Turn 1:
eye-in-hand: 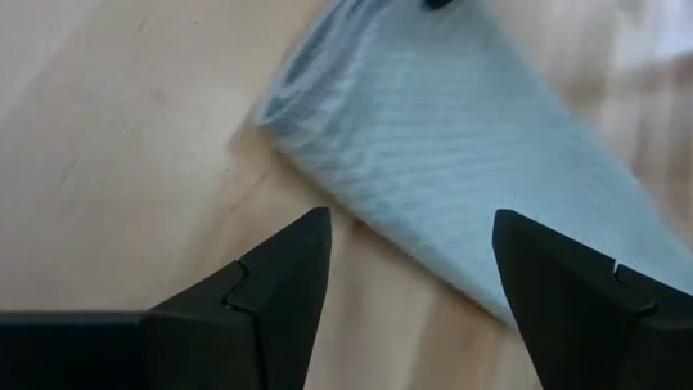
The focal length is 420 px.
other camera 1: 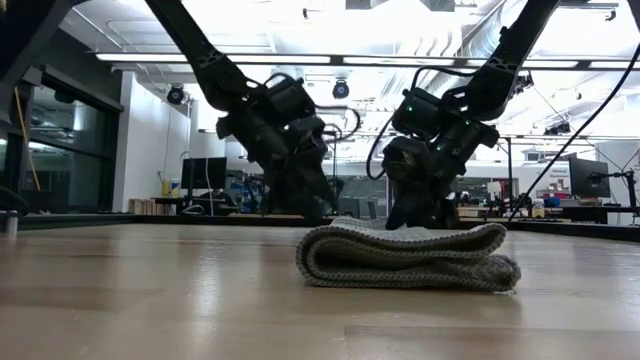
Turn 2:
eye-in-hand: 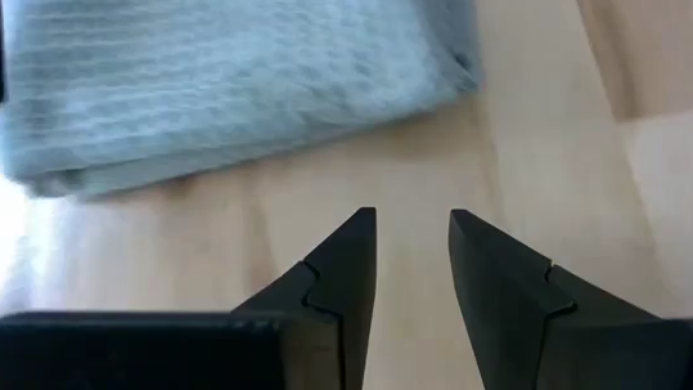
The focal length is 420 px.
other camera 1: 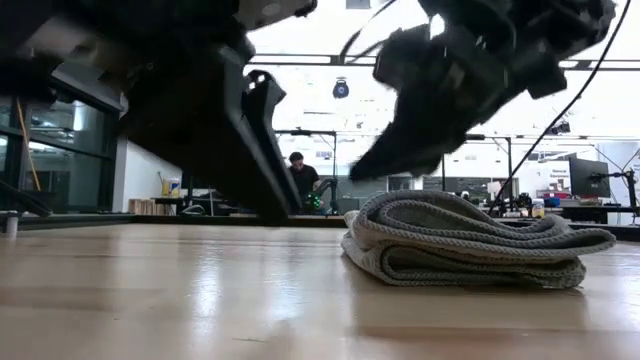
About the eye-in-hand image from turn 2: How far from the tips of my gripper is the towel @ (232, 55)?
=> 90 mm.
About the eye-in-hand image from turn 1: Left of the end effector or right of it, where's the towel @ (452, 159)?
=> Right.
